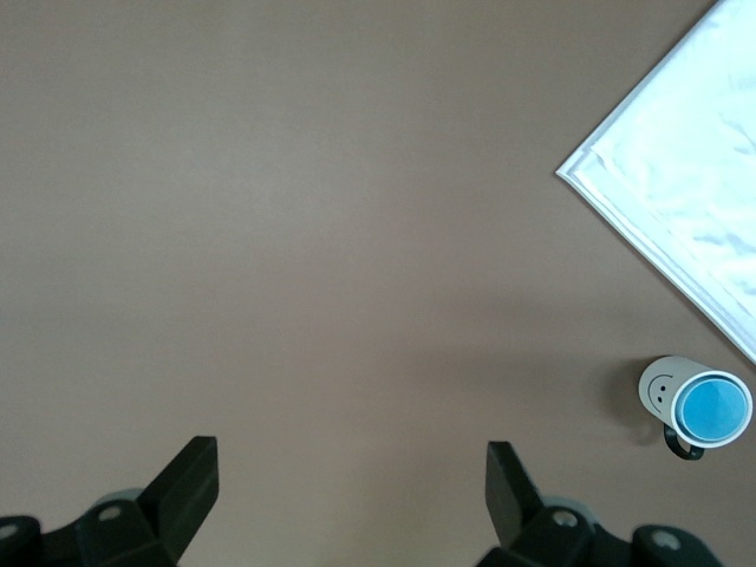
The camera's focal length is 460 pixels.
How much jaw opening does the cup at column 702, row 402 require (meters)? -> 0.093 meters
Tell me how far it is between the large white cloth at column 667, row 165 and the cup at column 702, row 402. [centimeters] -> 29.8 centimeters
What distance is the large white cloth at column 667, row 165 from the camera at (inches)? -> 23.1 inches
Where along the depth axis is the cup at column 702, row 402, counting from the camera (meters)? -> 0.534 meters
